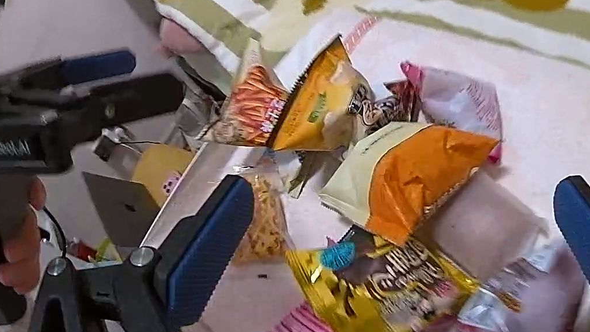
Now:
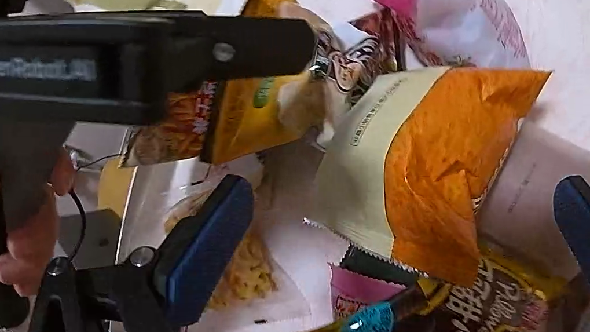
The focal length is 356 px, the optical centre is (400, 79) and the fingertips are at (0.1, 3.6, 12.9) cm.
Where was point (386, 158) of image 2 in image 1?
[376, 164]
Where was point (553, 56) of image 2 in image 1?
[523, 134]
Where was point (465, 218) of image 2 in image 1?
[415, 212]
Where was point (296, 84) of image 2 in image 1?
[337, 113]
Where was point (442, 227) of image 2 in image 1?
[396, 210]
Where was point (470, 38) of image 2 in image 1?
[456, 109]
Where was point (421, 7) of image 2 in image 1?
[425, 83]
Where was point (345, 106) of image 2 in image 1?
[364, 135]
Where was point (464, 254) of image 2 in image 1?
[403, 226]
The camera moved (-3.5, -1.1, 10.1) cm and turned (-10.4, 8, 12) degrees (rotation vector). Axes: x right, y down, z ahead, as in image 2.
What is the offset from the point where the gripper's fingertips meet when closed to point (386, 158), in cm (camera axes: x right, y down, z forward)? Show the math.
Same point in image 1: (376, 164)
Lens distortion: small
Corrected for the turn = (376, 164) rotated by (10.4, -8, -12) degrees = (338, 107)
Shift in y = 107 − 158 = -51 px
Pixels from centre = 107 − 79 = 28 px
Depth = (focal length × move down − pixels from centre × move ahead) / shift = (356 × (-1.1) − 28 × 10.1) / (-51) = (-391.6 − 282.8) / (-51) = -674.4 / (-51) = 13.2 cm
Right of the camera = (x − centre x) × depth / focal length = (386 − 400) × 13.2 / 356 = -0.5 cm
Down from the camera = (y − centre y) × depth / focal length = (158 − 79) × 13.2 / 356 = 2.9 cm
Offset = (right, down, depth) − fingertips = (-0.5, 2.9, 13.2) − (0.1, 3.6, 12.9) = (-0.6, -0.7, 0.3) cm
Would the fingertips close on that exact spot? yes
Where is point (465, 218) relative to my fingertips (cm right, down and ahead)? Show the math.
Same point in image 1: (415, 212)
Lens distortion: small
Corrected for the turn = (415, 212) rotated by (10.4, -8, -12) degrees = (385, 142)
Shift in x = 385 − 465 = -80 px
Pixels from centre = 385 − 400 = -15 px
Depth = (focal length × move right − pixels from centre × move ahead) / shift = (356 × (-3.5) − (-15) × 10.1) / (-80) = (-1246 − (-151.5)) / (-80) = -1094.5 / (-80) = 13.7 cm
Right of the camera ≈ 2.7 cm
Down from the camera ≈ 5.8 cm
Offset = (right, down, depth) − fingertips = (2.7, 5.8, 13.7) − (0.1, 3.6, 12.9) = (2.6, 2.2, 0.8) cm
Would the fingertips close on that exact spot? no
